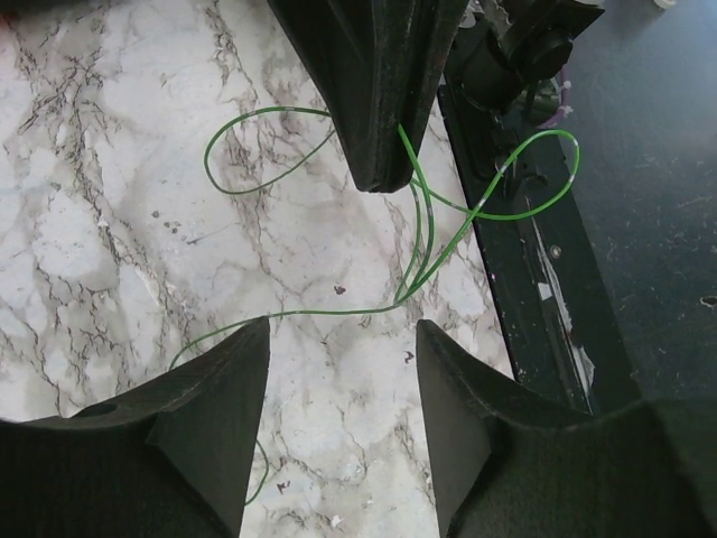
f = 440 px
How far does the black rail @ (x=527, y=281) lie from the point of view of this shot? Roughly is fine. approximately 42 centimetres
Tell which is farther away: the surface at (x=236, y=358) or the surface at (x=663, y=117). the surface at (x=663, y=117)
Could you estimate how far the surface at (x=171, y=64) is from the camera? Roughly is fine. approximately 38 centimetres
Could you estimate how far the surface at (x=518, y=120) is from the camera? Roughly is fine. approximately 46 centimetres
Depth of the surface at (x=499, y=342) from the viewer? Roughly is fine. approximately 39 centimetres
